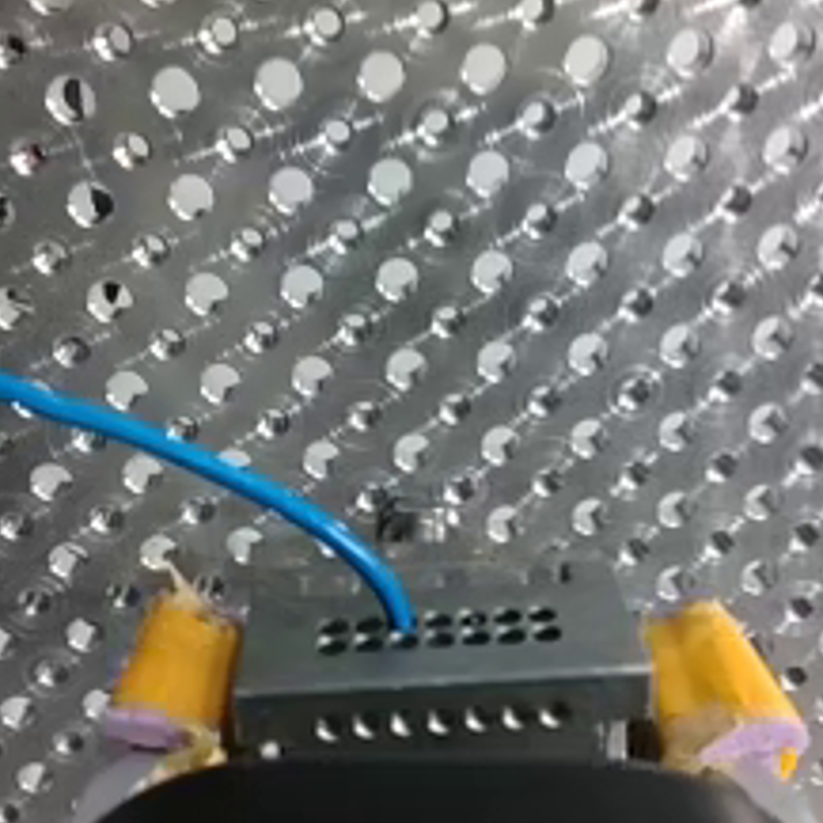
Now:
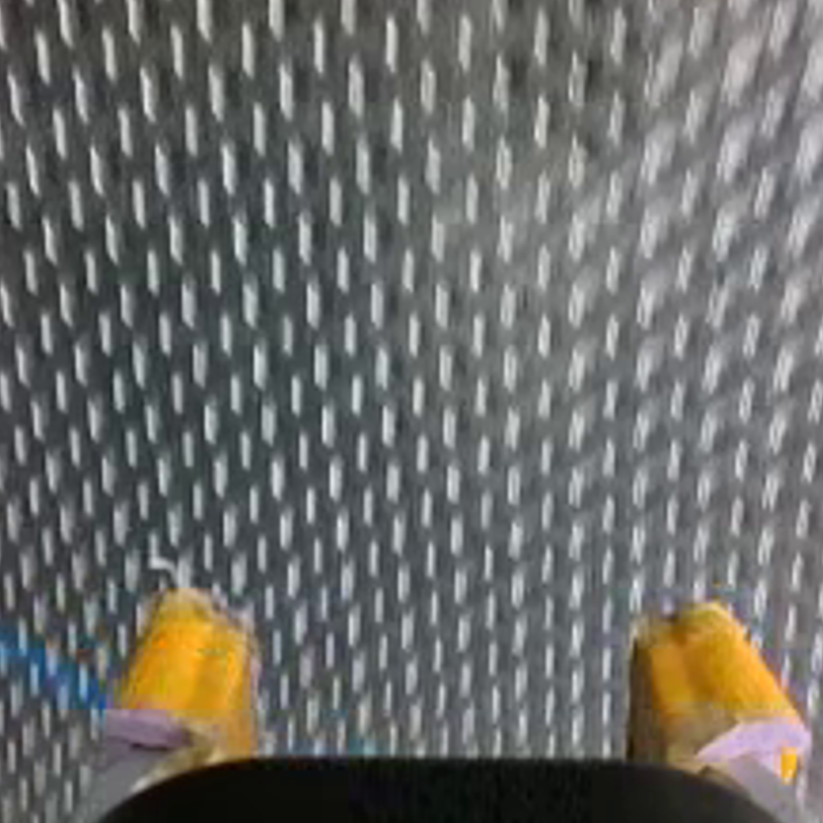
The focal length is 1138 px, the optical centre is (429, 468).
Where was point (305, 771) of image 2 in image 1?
on the gripper
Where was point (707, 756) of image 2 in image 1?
on the gripper
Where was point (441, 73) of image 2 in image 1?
out of view
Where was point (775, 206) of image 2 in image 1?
out of view
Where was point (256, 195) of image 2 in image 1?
out of view
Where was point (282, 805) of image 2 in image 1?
on the gripper
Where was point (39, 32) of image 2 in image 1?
out of view
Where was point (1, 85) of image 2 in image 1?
out of view
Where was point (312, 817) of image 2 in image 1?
on the gripper
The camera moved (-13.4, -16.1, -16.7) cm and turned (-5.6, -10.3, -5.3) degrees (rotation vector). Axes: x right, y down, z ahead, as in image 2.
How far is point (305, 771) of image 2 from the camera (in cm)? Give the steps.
Match in image 1: it moves with the camera, so can't triangulate
Depth: about 8.6 cm
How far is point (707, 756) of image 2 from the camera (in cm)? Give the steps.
Match in image 1: it moves with the camera, so can't triangulate
Depth: about 11.0 cm
